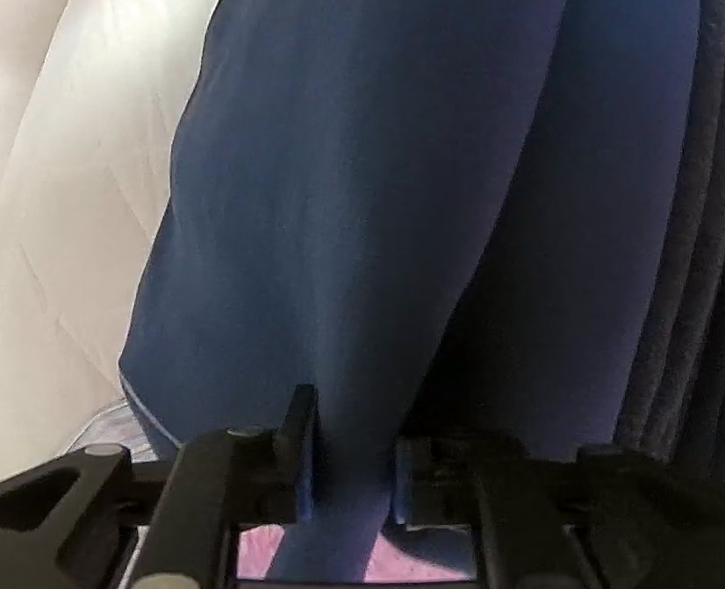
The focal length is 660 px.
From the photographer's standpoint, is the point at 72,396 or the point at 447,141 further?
the point at 72,396

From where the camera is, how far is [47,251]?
0.757 metres

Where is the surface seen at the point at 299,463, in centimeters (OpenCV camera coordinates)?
(-1.0, 2.7, 10.3)

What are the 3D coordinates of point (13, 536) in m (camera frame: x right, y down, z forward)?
(-0.040, 0.029, 0.065)

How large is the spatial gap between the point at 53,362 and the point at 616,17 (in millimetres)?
919

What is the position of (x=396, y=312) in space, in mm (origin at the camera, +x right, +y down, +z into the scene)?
(5, 3, 106)

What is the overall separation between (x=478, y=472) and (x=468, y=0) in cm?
7.1

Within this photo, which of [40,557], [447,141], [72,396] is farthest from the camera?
[72,396]

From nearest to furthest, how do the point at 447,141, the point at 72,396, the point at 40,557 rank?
the point at 40,557 → the point at 447,141 → the point at 72,396

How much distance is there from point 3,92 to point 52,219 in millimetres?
179

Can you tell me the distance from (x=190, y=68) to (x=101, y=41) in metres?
0.101

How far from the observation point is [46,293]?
2.615ft

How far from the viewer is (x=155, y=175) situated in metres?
0.686

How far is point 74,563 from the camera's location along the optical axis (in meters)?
0.066

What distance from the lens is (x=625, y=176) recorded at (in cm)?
10.7

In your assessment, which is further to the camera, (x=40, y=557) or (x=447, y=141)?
(x=447, y=141)

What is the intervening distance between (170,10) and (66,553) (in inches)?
23.72

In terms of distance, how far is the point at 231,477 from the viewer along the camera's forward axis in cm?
8.9

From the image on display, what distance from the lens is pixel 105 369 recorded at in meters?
0.868

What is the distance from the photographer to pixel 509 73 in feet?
0.315

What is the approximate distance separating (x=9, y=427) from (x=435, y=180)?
107.3 cm

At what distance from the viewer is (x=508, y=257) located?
0.114 meters
